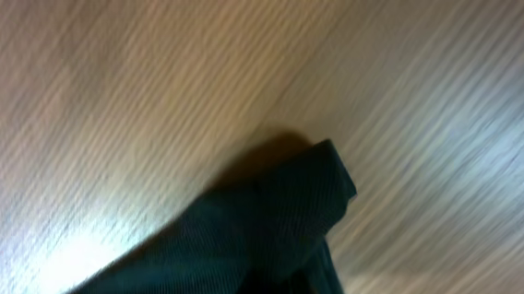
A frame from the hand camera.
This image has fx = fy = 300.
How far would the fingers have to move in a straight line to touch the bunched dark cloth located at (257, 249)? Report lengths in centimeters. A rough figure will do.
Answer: 1 cm.
